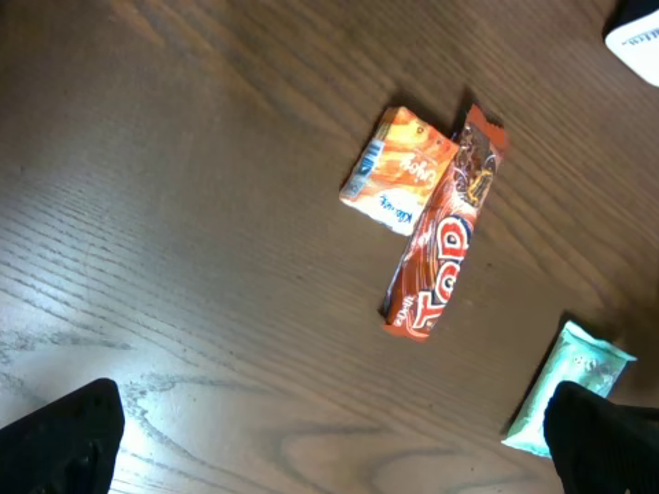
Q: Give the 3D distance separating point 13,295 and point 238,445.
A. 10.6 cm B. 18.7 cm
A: B
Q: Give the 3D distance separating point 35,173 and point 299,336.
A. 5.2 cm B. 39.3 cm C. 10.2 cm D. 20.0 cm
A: D
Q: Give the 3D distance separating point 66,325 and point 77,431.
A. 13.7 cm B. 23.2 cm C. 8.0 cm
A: B
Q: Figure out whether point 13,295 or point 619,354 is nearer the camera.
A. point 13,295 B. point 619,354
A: A
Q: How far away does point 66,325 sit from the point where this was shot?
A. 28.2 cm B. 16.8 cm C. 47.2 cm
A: A
